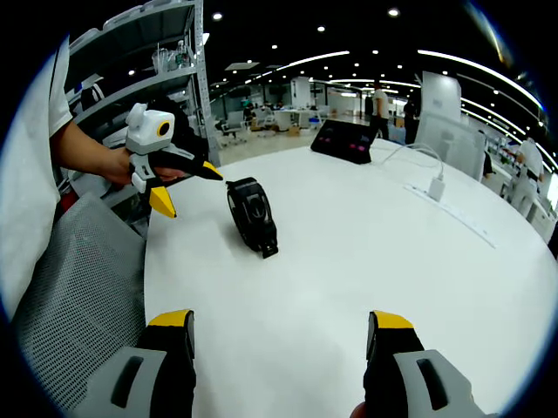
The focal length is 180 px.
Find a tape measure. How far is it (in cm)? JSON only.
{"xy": [252, 213], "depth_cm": 23.2}
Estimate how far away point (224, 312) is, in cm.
18.1
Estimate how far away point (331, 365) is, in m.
0.125
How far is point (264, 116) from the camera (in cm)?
455.0
